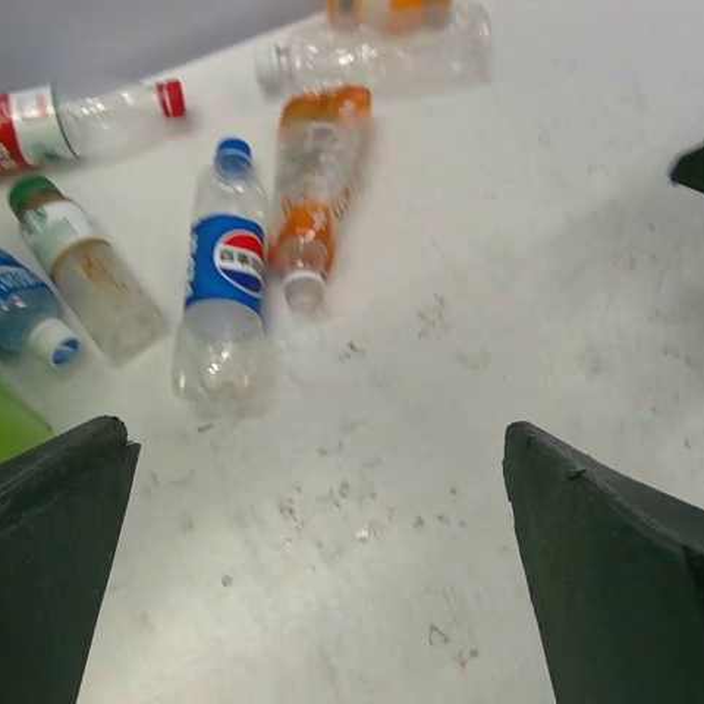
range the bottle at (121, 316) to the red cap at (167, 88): 0.22 metres
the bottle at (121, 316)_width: 0.05 metres
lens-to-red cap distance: 0.54 metres
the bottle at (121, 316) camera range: 0.46 metres
